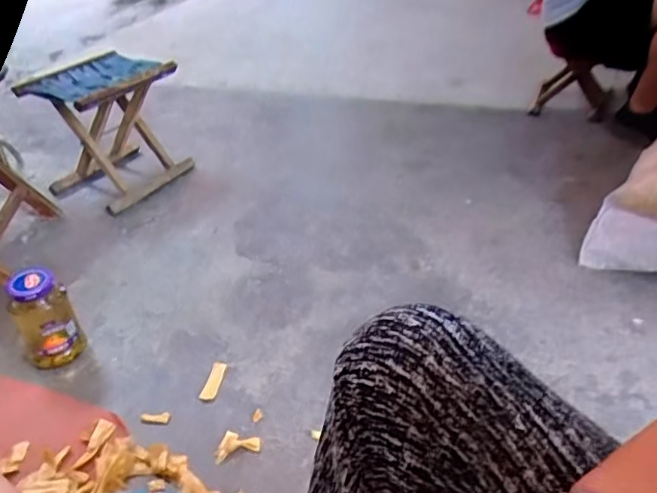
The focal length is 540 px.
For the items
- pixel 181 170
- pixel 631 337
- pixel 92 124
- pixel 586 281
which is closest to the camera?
pixel 631 337

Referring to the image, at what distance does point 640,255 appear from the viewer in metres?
1.223

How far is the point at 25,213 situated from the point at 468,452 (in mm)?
1416

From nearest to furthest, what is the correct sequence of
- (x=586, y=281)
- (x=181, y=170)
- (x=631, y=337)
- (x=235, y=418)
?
(x=235, y=418), (x=631, y=337), (x=586, y=281), (x=181, y=170)

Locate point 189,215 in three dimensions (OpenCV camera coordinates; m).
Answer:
(-0.362, -0.081, 1.410)

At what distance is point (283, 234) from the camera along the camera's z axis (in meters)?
1.288

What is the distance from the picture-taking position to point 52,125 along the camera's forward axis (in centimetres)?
186.5

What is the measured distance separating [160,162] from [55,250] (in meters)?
0.408

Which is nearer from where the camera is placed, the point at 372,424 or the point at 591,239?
the point at 372,424

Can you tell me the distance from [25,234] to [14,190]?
11.1cm

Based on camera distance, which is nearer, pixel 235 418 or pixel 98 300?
pixel 235 418

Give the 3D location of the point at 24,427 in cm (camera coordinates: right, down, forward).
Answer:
(-50.3, 30.1, 89.6)

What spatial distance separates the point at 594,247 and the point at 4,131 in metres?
1.916

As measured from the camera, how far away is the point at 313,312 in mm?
1091

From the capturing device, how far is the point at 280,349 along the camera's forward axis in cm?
101.1

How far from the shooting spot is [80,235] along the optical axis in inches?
51.89

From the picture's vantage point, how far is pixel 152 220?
1.415 meters

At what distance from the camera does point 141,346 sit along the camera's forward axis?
40.87 inches

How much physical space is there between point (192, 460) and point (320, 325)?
1.112 feet

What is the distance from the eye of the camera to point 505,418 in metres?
0.336

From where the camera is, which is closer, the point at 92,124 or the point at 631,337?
the point at 631,337

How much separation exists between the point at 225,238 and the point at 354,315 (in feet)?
1.363

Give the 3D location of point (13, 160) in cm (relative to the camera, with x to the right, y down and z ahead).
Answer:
(-98.5, -26.9, 169.4)
